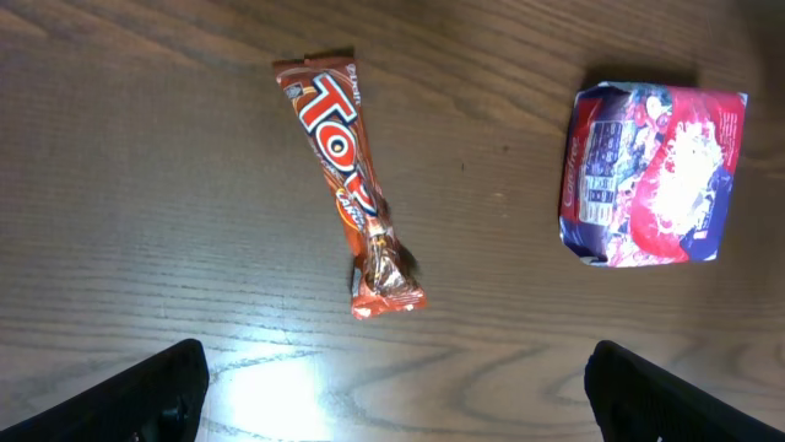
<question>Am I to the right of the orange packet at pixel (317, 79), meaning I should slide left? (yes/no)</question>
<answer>yes</answer>
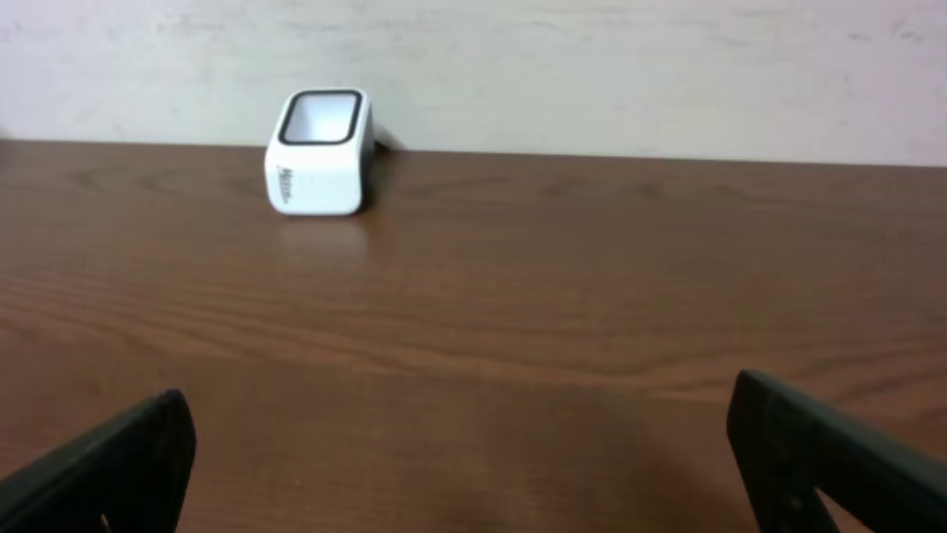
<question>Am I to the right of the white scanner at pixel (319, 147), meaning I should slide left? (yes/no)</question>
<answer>yes</answer>
